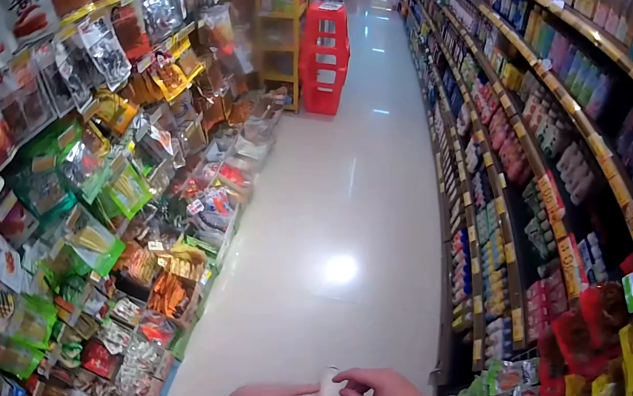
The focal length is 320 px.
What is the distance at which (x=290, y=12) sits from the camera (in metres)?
2.29

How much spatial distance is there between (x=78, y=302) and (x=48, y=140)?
65.0cm

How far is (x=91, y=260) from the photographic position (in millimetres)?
1013

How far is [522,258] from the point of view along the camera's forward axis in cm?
108.9

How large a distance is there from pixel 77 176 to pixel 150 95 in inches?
24.33

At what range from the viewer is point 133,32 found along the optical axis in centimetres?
100.1

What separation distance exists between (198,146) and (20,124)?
4.264 feet

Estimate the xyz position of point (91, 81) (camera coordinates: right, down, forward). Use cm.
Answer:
(-83.0, -43.0, 90.8)

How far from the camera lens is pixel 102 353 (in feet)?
3.80

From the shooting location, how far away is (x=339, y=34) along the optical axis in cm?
243.6

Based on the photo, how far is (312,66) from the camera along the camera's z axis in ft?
8.81

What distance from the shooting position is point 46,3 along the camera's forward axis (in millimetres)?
551

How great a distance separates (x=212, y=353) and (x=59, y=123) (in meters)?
1.71

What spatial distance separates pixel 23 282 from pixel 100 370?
0.68 m

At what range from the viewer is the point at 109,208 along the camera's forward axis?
1198 millimetres

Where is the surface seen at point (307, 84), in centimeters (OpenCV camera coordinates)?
(-7.0, -102.3, 274.1)

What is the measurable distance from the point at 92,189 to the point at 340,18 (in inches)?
90.17

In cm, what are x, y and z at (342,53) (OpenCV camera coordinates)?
(24.6, -121.7, 249.8)
